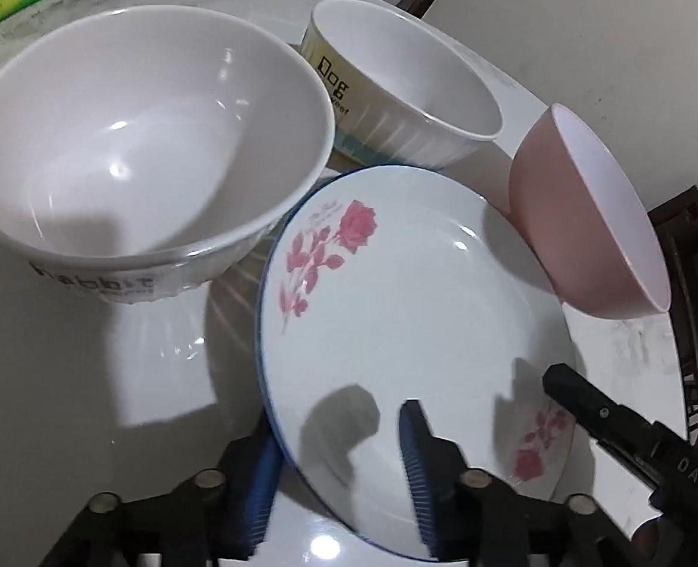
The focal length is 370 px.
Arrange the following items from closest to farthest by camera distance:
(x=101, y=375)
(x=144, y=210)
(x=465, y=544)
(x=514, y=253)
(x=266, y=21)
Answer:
1. (x=465, y=544)
2. (x=101, y=375)
3. (x=144, y=210)
4. (x=514, y=253)
5. (x=266, y=21)

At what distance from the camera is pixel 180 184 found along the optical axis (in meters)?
0.14

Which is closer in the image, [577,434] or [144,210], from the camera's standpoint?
[144,210]

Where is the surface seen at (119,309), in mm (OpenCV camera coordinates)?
(-86, 8, 118)

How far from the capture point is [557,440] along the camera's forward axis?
0.16 meters

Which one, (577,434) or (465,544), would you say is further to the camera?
(577,434)

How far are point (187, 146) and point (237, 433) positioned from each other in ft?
0.41

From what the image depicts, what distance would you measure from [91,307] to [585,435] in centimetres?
31.3

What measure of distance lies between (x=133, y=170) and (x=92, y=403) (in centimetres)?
9.9

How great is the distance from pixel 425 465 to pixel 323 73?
161 mm

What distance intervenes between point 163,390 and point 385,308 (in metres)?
0.10

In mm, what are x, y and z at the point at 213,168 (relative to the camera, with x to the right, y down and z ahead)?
(-60, -52, 150)

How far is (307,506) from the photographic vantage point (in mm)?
120

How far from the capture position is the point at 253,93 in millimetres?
145

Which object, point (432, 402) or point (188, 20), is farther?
point (432, 402)

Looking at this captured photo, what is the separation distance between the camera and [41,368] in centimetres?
9.5

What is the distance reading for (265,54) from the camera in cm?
13.6

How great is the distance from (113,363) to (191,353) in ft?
0.10

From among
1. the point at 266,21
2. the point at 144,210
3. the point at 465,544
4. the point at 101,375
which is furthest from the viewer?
the point at 266,21

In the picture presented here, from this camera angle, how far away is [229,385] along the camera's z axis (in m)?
0.13

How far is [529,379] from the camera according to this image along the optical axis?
186 millimetres

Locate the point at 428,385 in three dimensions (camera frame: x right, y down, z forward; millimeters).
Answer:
(36, 45, 158)

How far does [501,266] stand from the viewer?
0.675 ft
